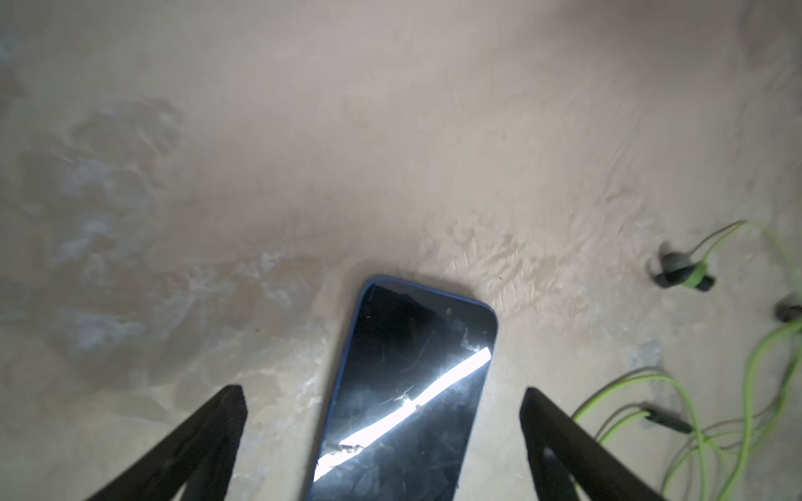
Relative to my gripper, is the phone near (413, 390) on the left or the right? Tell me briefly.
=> right
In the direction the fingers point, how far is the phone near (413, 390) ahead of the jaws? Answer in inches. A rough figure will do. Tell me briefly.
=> Approximately 1 inch.
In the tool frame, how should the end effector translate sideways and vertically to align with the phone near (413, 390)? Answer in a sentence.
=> You'd move 0.5 inches right and 1.2 inches down.
